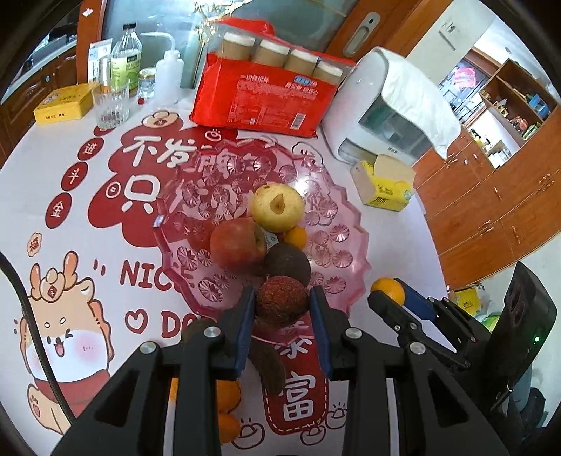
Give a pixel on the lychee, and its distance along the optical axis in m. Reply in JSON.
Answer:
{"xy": [281, 302], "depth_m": 0.102}

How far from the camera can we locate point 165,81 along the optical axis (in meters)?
0.31

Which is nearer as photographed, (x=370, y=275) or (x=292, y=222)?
(x=292, y=222)

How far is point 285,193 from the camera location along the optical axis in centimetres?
27.8

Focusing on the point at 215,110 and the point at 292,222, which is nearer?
the point at 292,222

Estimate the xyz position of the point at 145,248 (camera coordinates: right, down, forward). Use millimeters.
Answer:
(-169, 14, 236)

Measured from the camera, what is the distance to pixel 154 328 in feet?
0.66

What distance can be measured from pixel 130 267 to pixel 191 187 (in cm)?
12.7

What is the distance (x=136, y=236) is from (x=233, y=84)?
29.1 cm

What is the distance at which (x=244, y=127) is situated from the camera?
393 millimetres

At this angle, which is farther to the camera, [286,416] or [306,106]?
[306,106]

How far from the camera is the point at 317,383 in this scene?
0.784 feet

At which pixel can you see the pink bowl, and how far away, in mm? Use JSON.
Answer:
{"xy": [347, 225], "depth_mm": 311}

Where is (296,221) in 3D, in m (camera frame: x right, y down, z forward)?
(0.023, -0.022, 0.285)

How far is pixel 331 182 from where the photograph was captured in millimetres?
326

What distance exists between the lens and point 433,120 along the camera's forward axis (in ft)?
1.08

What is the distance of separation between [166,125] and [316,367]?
0.49 metres

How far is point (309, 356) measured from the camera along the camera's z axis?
0.25 metres

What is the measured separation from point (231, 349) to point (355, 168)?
48.4 centimetres
